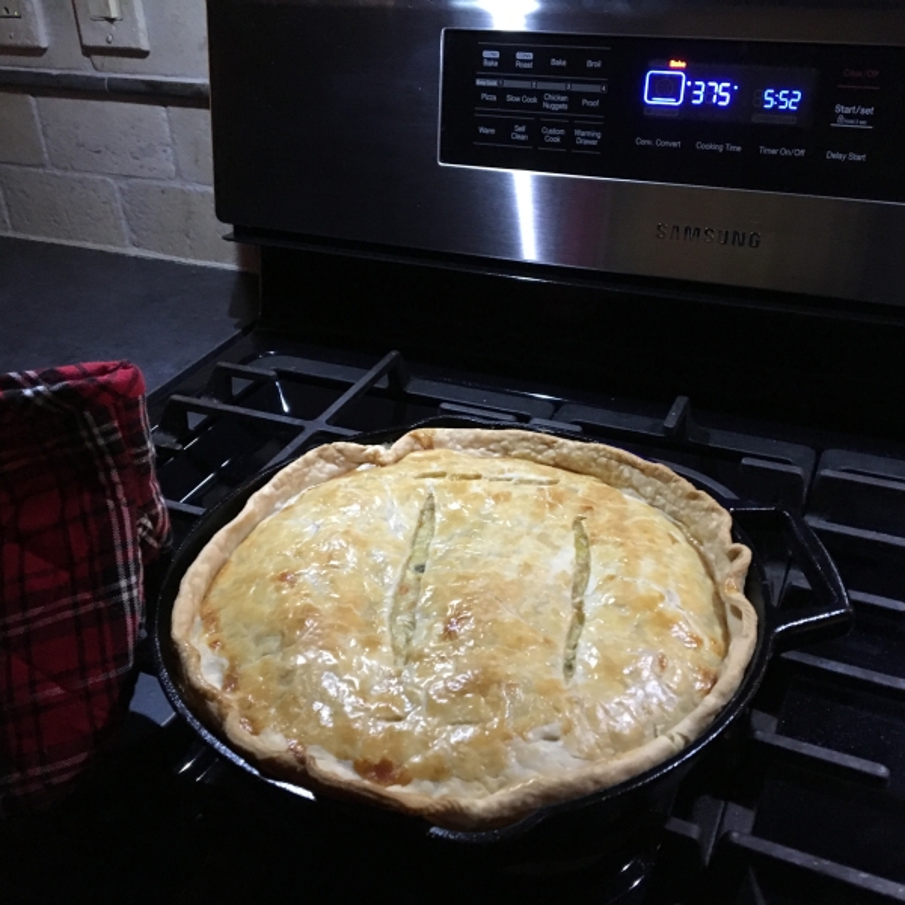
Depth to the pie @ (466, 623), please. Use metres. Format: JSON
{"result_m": 0.646}
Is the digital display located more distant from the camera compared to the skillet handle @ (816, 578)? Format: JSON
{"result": true}
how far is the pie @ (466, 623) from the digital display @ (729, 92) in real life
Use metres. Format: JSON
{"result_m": 0.380}
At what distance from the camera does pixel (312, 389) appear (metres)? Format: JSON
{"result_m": 0.950}
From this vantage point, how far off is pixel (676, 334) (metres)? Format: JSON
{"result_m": 0.907}
